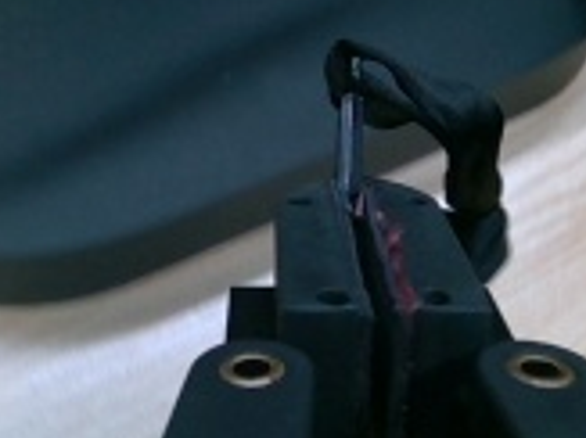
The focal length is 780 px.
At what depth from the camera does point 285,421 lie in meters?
0.065

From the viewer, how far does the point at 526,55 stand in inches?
11.37

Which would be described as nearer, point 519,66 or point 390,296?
point 390,296

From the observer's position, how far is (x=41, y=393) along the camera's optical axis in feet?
0.670

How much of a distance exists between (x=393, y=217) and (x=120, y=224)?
145mm

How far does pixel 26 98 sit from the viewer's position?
25.2 cm

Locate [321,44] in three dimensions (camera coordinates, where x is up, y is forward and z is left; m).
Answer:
(0.063, 0.279, -0.010)

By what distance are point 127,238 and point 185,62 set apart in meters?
0.090

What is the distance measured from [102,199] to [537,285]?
13.4 cm

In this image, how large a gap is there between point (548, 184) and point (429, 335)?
192 millimetres

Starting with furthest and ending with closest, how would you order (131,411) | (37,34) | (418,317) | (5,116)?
(37,34)
(5,116)
(131,411)
(418,317)

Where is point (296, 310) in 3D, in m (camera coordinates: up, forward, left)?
(-0.009, 0.080, 0.000)

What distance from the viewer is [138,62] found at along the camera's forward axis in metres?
0.265

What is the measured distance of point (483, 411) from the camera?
0.072 m

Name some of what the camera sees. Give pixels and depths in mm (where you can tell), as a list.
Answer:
- strap [429,123]
- tray [52,256]: 194 mm

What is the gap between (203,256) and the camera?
231 millimetres

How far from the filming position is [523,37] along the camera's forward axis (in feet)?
0.965

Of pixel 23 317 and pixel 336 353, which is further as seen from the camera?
pixel 23 317
